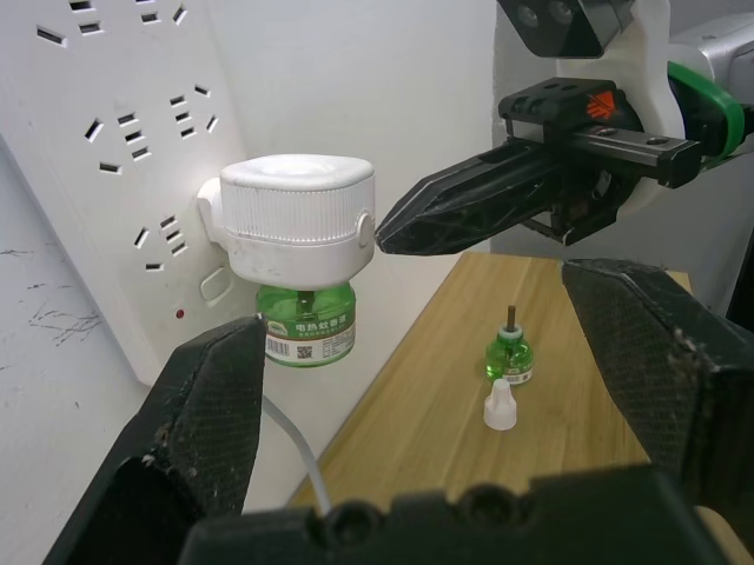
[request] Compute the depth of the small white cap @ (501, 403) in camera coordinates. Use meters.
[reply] ~0.399 meters.
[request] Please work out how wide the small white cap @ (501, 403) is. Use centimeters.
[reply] ~2.6 centimeters.
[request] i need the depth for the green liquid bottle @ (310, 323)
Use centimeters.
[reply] ~18.5 centimeters.
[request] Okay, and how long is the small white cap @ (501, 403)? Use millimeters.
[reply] ~45 millimeters.
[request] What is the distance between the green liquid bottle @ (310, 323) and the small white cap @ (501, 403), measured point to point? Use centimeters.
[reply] ~26.7 centimeters.
